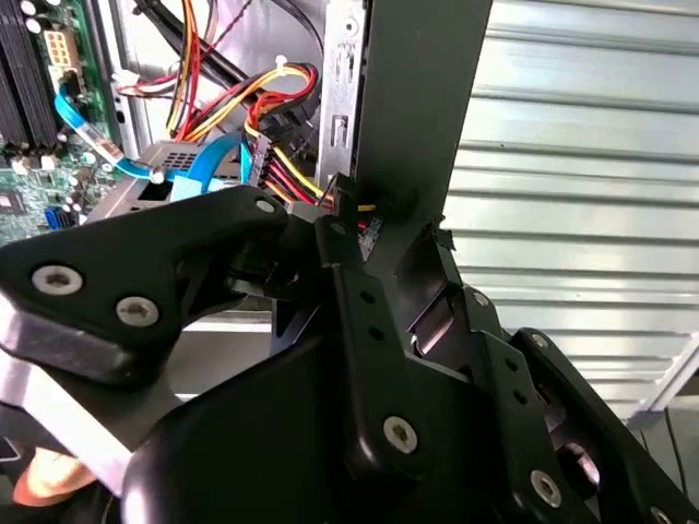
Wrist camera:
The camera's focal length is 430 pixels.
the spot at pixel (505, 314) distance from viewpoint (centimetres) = 44.5
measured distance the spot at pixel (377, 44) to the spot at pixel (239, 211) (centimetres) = 7.1
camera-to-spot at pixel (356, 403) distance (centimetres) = 6.8
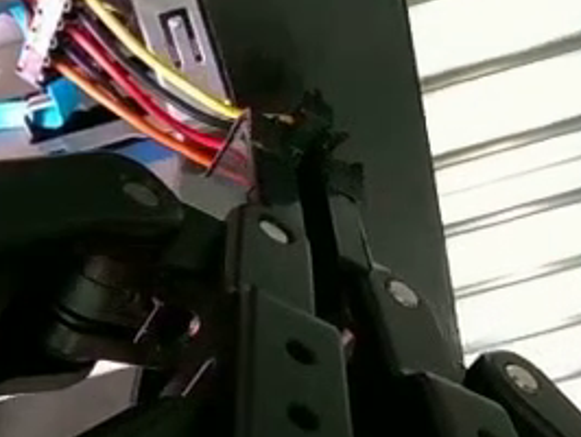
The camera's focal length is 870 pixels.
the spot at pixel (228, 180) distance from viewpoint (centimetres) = 14.6
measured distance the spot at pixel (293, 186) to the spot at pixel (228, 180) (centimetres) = 1.3
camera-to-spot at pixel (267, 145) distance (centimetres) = 15.0
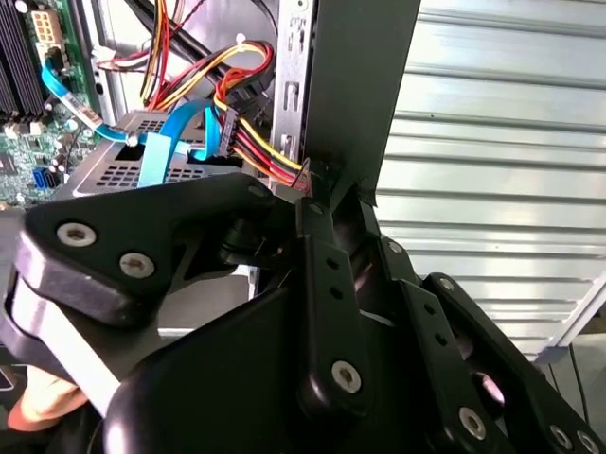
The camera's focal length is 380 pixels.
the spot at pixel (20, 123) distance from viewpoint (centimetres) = 28.2
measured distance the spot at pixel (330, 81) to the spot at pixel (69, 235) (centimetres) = 10.8
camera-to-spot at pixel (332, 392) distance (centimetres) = 6.1
